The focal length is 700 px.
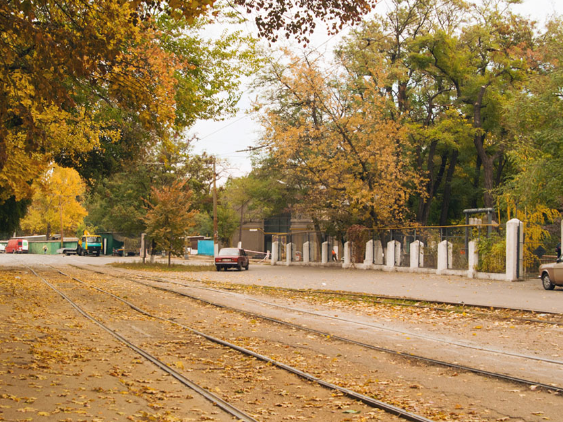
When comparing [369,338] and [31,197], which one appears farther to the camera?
[31,197]

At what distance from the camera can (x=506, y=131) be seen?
47.9 meters

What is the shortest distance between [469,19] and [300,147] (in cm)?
1618

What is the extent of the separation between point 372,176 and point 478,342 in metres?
29.5

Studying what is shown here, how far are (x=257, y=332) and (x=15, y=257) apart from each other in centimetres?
6216

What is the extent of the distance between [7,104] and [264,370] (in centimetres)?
788

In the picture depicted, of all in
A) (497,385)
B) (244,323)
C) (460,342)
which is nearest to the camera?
(497,385)

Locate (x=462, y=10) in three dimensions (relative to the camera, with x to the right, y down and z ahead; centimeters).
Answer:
(1241, -1378, 4823)

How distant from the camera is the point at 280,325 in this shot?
15.0 meters

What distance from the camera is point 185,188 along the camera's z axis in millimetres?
62993

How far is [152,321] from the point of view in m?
15.8

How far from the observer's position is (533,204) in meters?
27.4

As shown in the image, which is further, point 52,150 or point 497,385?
point 52,150

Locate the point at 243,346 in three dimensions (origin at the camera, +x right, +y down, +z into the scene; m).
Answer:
(-0.65, 2.32, 12.06)

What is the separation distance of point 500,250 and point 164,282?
554 inches

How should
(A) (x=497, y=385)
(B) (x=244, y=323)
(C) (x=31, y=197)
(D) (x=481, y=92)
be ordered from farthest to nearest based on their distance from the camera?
(D) (x=481, y=92), (C) (x=31, y=197), (B) (x=244, y=323), (A) (x=497, y=385)

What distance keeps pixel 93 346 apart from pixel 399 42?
42498 mm

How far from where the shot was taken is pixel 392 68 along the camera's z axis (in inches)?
1826

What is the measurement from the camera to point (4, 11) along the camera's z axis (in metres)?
12.2

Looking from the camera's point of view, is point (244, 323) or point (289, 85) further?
point (289, 85)

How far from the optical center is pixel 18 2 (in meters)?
10.7

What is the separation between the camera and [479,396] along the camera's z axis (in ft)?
27.0

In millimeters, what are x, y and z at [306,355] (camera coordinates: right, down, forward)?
(392, 2286, 11186)
